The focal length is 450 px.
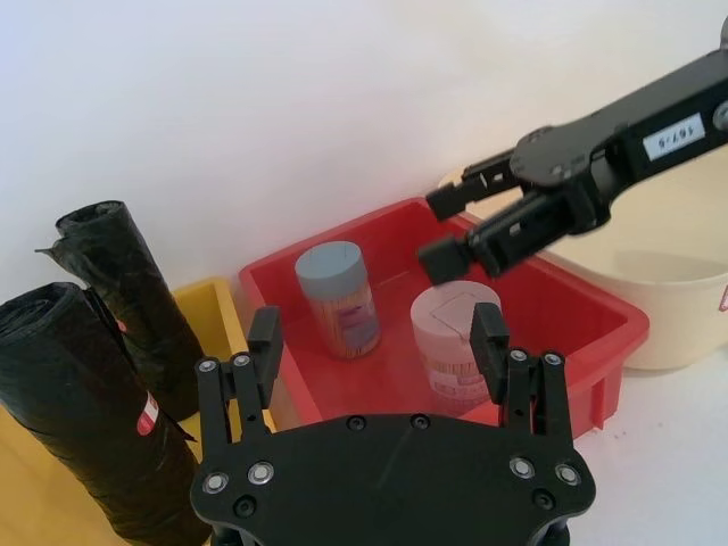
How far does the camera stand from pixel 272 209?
1.214ft

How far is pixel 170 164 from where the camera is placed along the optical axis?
324mm

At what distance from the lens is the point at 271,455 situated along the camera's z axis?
10.9 cm

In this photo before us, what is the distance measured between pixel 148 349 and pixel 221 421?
204 millimetres

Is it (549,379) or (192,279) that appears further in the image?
(192,279)

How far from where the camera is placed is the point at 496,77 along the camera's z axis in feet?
1.310

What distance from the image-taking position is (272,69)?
330mm

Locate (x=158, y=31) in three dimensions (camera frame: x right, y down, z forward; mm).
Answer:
(-135, -161, 293)

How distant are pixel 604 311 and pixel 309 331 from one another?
0.747 ft

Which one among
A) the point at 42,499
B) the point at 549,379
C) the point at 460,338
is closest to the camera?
the point at 549,379

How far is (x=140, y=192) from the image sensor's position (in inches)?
12.67

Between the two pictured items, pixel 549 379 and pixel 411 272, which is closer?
pixel 549 379

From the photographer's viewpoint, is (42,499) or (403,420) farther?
(42,499)

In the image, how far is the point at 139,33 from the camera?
289 millimetres

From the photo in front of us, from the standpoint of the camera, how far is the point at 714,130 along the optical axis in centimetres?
16.6

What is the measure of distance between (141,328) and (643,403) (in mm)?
325

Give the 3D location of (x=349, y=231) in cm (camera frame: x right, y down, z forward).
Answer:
(-1.1, -3.6, 38.2)

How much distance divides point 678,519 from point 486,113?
333 mm

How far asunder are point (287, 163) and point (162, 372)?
7.23 inches

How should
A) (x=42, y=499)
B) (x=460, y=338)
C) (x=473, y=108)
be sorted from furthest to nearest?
(x=473, y=108)
(x=42, y=499)
(x=460, y=338)

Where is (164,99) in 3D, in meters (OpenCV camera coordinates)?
(-0.138, -0.121, 0.308)

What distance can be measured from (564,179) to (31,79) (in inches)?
12.25

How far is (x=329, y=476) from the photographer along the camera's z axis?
104 millimetres
